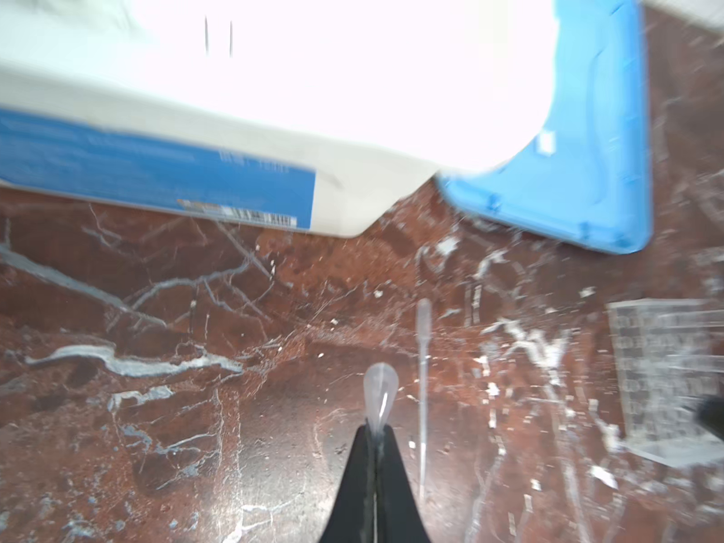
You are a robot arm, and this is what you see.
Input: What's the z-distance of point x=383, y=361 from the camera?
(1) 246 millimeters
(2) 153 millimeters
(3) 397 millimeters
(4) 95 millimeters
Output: 1
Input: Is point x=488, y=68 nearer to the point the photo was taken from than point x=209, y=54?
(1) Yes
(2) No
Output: 2
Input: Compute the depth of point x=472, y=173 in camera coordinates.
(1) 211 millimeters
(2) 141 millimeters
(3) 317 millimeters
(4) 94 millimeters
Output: 4
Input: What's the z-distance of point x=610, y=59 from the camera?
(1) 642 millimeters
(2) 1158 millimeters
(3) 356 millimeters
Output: 3
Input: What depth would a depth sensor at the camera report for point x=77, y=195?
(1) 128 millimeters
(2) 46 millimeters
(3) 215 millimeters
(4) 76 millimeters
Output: 3
